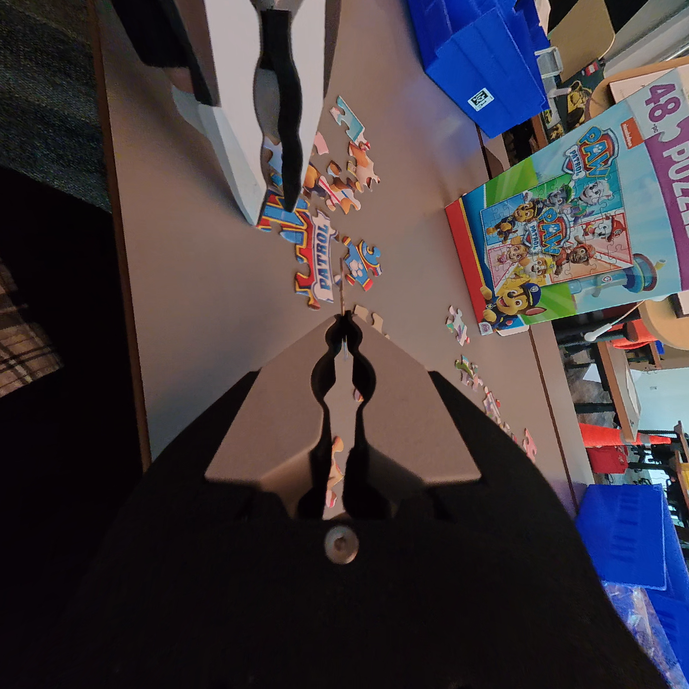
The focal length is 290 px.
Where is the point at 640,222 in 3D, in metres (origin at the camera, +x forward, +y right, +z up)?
(0.263, 0.270, 0.111)

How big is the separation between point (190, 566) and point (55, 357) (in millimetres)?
245

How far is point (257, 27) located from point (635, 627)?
2.233 feet

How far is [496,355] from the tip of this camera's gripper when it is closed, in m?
0.33

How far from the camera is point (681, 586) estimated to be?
50.1 centimetres

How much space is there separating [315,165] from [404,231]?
116mm

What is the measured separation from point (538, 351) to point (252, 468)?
60.5 centimetres

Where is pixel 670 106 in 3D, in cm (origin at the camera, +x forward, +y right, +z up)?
(24.0, 27.0, 19.8)

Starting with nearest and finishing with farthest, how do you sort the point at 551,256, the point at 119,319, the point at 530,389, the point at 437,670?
the point at 437,670
the point at 119,319
the point at 551,256
the point at 530,389

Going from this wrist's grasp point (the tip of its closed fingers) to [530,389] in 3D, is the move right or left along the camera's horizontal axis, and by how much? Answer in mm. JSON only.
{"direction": "right", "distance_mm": 301}

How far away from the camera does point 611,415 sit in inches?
182.62

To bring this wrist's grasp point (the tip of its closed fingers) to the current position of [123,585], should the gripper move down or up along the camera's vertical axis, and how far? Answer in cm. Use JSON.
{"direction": "down", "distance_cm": 5.5}

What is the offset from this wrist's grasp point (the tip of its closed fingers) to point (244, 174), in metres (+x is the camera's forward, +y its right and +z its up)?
(0.003, -0.054, 0.076)

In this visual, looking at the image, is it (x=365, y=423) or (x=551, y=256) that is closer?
(x=365, y=423)

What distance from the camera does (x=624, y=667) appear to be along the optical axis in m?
0.04

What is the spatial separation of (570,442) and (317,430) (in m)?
0.67

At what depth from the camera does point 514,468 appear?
6.6 cm

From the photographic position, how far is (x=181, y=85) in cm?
14.3

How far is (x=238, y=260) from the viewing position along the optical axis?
176mm

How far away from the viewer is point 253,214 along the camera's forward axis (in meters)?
0.18

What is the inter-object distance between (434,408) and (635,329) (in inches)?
71.64

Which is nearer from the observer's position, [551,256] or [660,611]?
[551,256]

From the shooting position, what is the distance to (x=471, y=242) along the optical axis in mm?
371

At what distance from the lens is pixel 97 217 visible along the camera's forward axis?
257mm

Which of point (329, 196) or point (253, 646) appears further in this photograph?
point (329, 196)

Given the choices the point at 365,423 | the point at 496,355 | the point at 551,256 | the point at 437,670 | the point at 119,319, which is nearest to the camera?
the point at 437,670

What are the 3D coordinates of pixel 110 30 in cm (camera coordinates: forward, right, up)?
(15.4, -12.4, 16.7)
